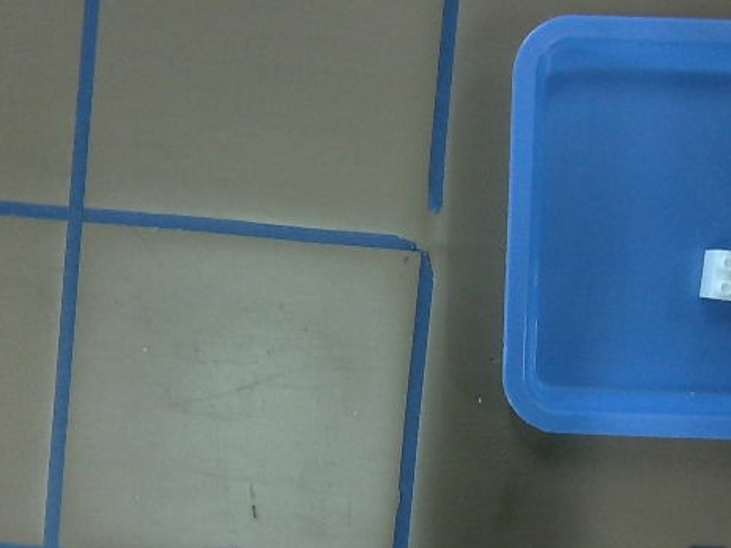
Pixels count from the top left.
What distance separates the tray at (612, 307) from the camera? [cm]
48.3 cm

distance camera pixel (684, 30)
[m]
0.445 m

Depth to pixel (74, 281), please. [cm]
51.2 cm

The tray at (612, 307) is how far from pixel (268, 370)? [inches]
9.3 in

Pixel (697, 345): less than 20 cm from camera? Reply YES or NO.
NO

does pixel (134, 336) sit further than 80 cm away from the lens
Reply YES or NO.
NO

